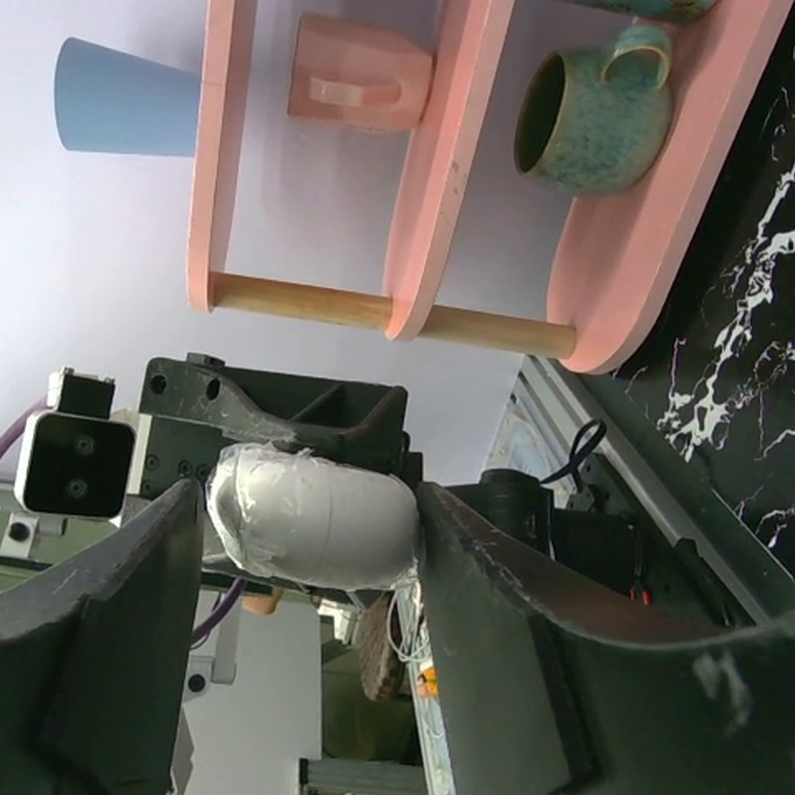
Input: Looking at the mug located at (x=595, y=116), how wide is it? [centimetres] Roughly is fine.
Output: It's about 11 cm across.
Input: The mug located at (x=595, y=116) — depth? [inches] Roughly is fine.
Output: 18 in from the camera.
